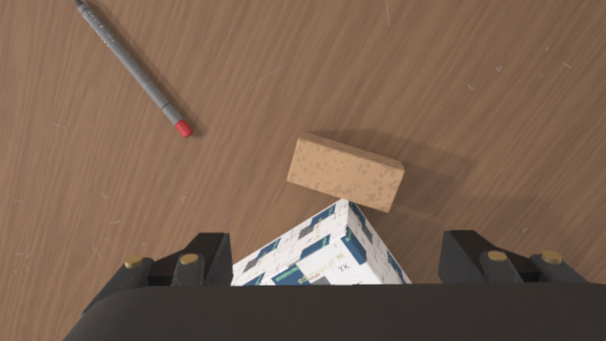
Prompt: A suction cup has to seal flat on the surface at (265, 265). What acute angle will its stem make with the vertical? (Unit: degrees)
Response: 90

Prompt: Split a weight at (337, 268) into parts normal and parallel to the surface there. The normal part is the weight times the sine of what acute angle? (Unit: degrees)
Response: 90

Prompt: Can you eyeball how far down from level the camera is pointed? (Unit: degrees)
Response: 72

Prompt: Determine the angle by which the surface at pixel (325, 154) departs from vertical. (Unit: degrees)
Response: 90

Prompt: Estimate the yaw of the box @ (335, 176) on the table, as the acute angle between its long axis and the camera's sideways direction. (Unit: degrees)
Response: 16

